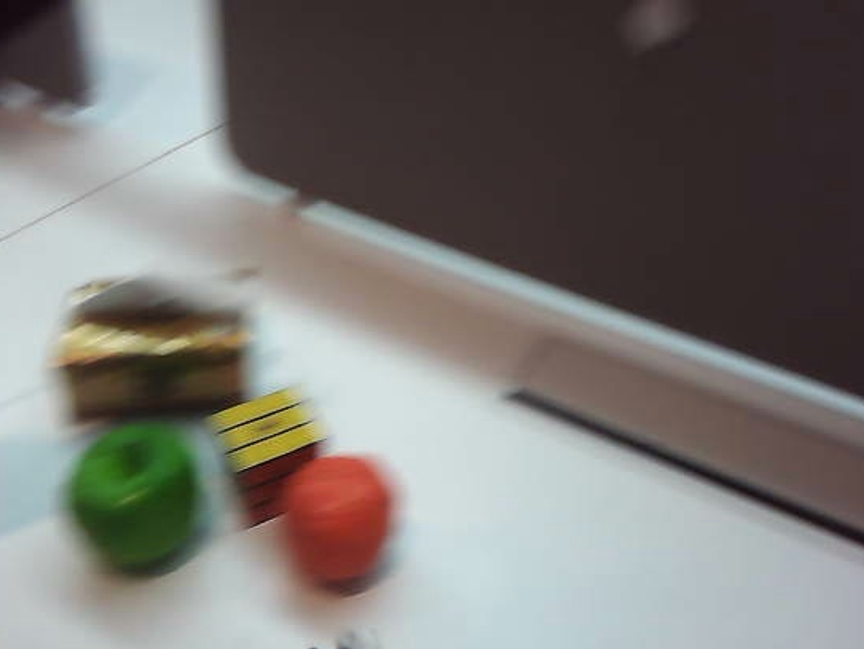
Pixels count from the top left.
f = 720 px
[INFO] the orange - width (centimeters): 6.4
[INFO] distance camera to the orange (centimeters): 42.5
